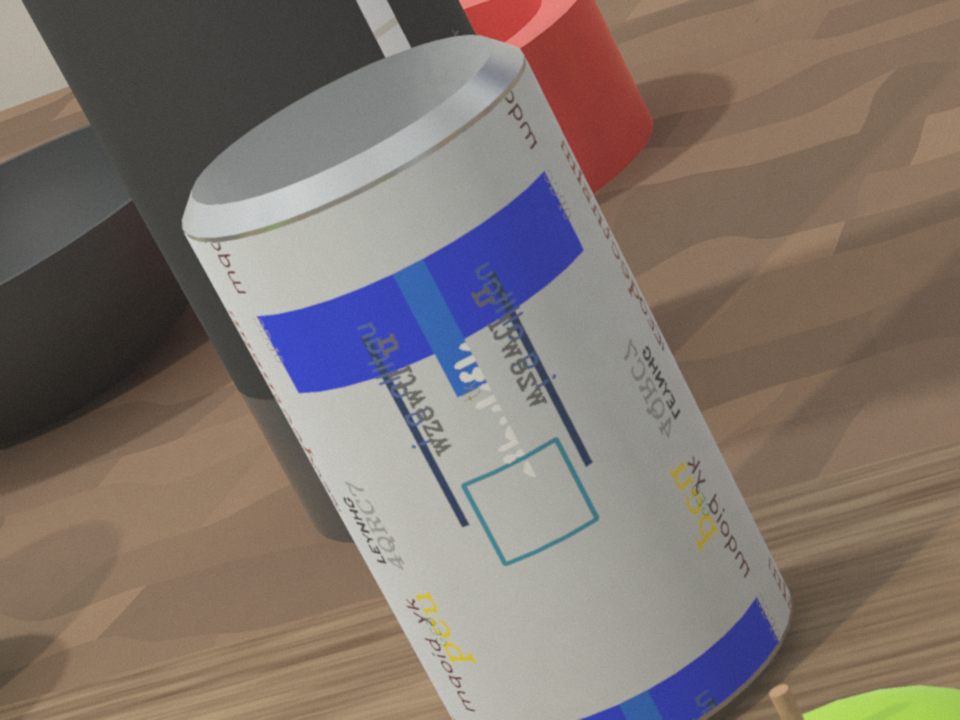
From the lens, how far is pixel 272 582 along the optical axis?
64.9 cm

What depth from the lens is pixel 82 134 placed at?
3.042 feet

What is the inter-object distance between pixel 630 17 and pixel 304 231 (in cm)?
51.9

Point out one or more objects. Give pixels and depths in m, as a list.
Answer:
- can (490, 395): 0.462 m

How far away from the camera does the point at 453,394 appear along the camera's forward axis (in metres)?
0.462

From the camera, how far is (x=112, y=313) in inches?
31.79

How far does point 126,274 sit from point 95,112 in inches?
7.46

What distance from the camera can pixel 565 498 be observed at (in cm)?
47.0

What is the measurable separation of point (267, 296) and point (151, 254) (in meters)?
0.354

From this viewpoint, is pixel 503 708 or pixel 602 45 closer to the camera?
pixel 503 708

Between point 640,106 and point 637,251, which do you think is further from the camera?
point 640,106

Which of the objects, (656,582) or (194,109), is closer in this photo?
(656,582)

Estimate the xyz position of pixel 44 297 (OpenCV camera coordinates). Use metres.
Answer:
(-0.124, -0.018, 0.790)

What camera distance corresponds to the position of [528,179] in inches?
18.20

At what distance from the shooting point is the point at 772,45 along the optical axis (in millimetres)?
849

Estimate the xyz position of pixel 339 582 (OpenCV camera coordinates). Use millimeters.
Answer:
(-32, 50, 631)

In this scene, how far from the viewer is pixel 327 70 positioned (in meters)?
0.598

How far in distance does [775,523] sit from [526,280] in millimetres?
114
